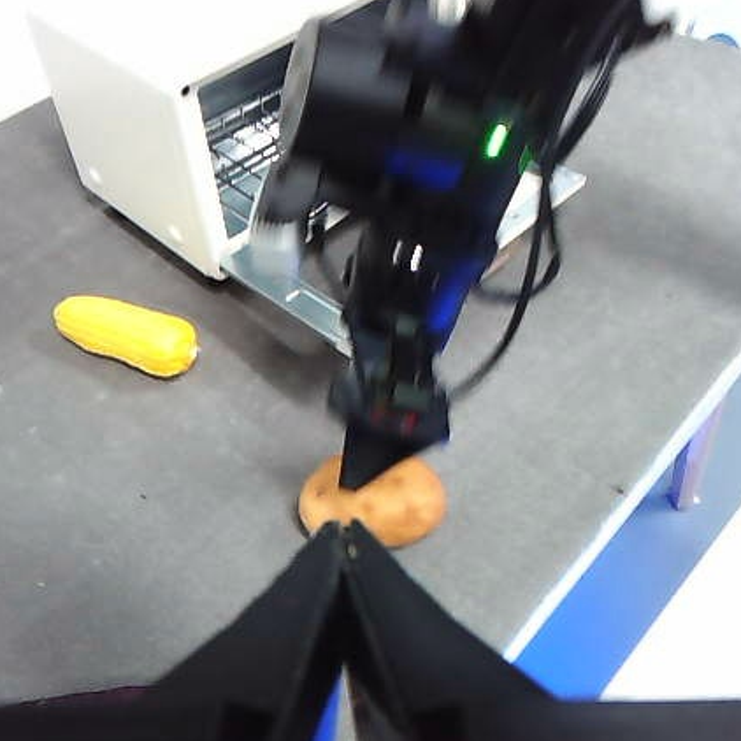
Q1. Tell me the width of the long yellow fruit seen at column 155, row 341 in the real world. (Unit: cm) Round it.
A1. 4 centimeters

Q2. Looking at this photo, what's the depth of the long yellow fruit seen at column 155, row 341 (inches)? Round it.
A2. 24 inches

